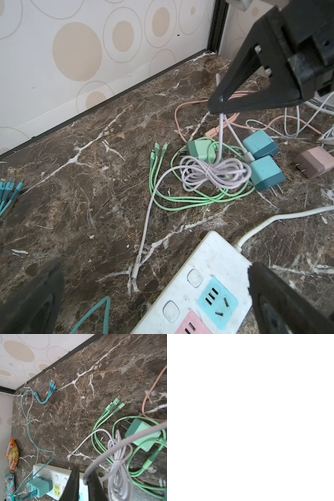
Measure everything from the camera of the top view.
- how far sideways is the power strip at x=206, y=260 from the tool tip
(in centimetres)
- Right: 6.4 centimetres.
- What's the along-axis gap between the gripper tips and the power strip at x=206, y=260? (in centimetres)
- Around 9.5 centimetres.
